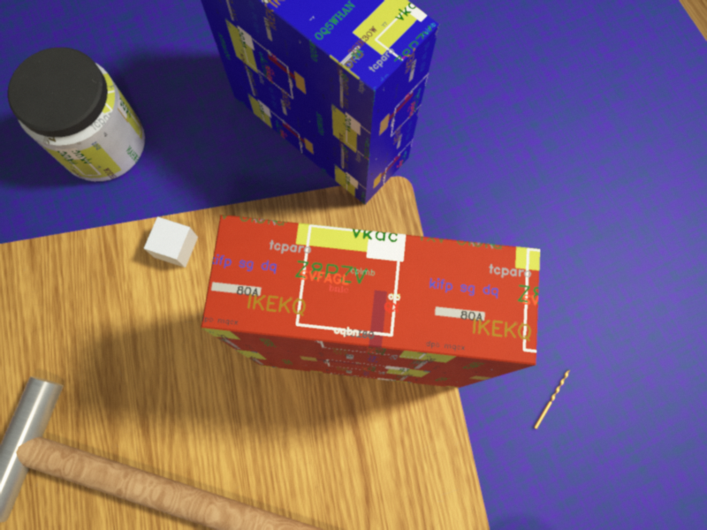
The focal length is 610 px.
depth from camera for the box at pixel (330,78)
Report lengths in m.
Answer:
0.396
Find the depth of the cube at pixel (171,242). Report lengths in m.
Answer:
0.519
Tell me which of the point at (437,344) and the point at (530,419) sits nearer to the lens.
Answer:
point at (437,344)
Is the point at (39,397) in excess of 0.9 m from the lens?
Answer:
no
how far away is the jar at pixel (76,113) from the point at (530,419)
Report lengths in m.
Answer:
0.444
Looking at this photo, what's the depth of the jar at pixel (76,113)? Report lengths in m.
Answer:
0.471
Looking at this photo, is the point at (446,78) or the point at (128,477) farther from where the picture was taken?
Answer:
point at (446,78)
